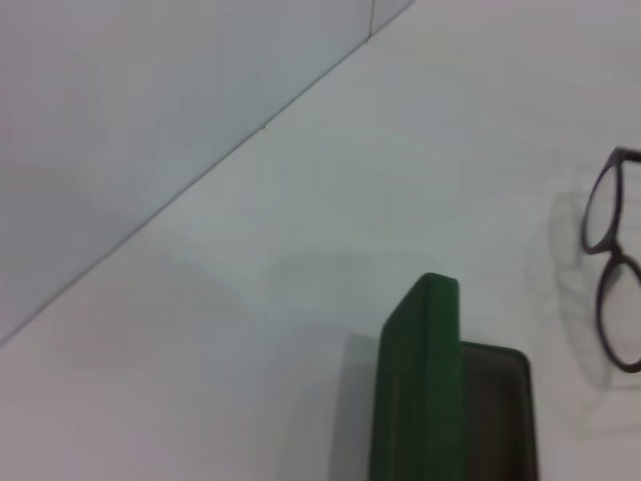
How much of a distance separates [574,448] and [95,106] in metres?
0.292

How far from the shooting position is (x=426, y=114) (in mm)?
456

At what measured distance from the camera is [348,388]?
327mm

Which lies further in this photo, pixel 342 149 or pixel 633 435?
pixel 342 149

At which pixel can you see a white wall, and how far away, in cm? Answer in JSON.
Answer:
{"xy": [151, 120], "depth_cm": 33.9}

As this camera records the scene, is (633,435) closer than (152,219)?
Yes

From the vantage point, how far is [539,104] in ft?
1.531

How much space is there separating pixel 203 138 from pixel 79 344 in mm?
145

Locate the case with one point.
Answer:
(426,381)

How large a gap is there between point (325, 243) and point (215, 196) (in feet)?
0.262

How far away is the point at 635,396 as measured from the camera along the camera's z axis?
0.328 metres

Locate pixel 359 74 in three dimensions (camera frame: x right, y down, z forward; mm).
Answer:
(35, -132, 478)

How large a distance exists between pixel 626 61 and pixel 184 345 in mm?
418

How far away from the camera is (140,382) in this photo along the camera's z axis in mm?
327

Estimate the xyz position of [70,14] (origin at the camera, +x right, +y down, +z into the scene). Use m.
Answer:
(-0.103, -0.097, 0.261)

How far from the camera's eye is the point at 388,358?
1.013 ft

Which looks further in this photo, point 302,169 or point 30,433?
point 302,169

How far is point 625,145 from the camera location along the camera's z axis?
0.442 m

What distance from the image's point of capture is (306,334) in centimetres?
34.5
